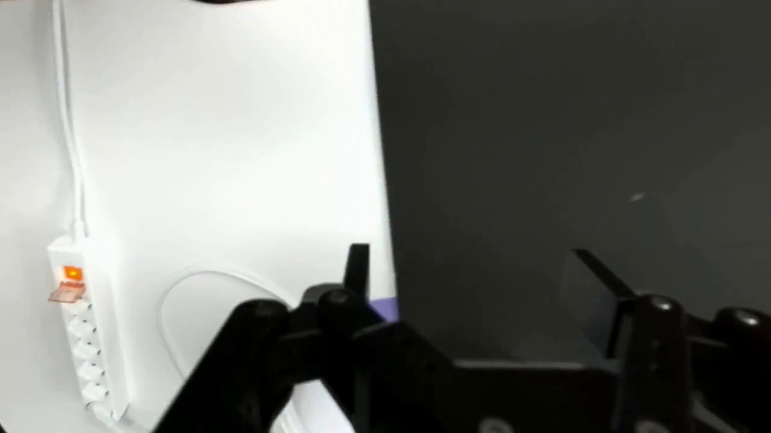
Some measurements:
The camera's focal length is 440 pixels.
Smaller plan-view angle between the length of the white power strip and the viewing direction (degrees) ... 12°
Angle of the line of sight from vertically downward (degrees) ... 25°
